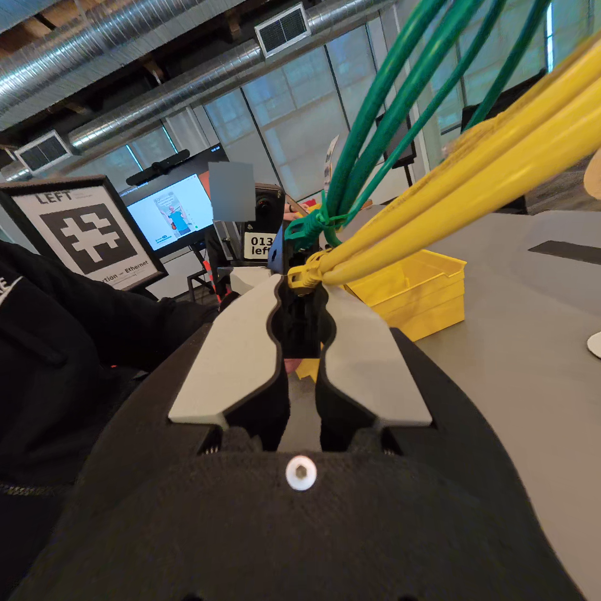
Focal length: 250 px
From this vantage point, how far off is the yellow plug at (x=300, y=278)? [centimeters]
12.4

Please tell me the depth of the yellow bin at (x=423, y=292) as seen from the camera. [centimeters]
37.0

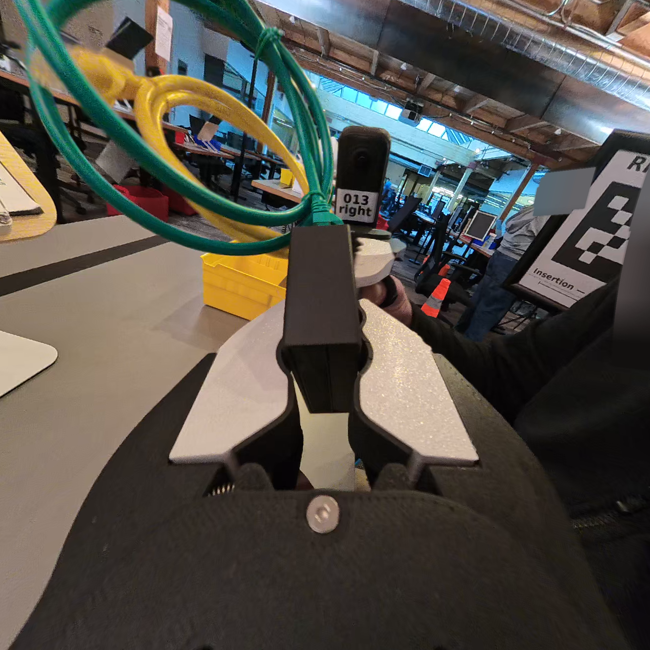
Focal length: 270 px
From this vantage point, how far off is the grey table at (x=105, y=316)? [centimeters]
44.7

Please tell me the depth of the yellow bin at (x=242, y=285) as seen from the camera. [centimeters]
51.5

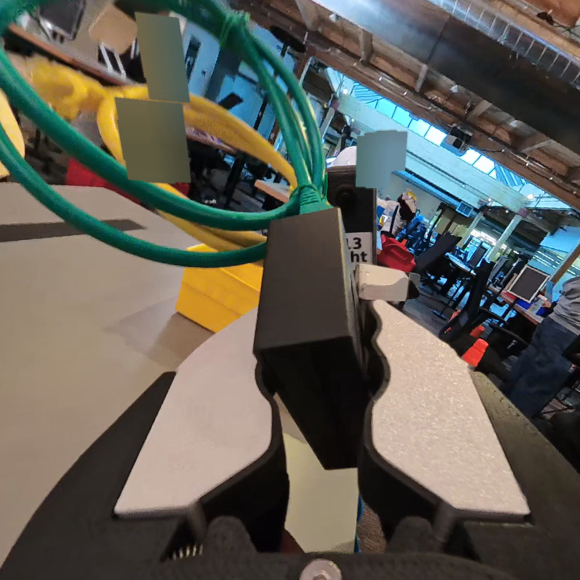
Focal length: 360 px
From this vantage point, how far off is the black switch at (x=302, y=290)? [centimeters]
9.9

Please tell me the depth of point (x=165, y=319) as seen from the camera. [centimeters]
54.3

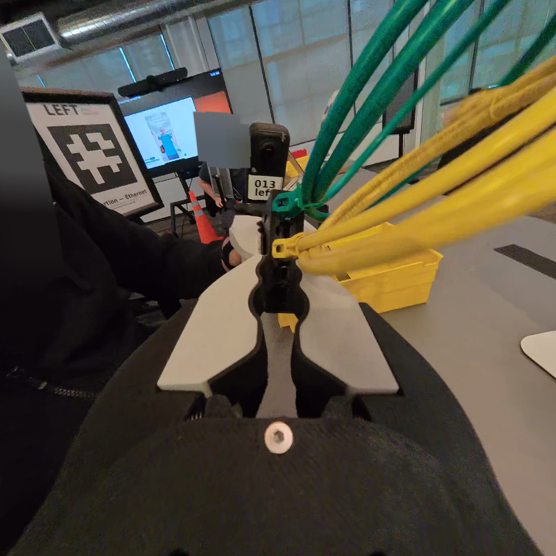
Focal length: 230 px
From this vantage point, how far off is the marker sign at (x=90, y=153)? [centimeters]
59.8

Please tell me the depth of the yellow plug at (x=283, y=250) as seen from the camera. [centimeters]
13.4

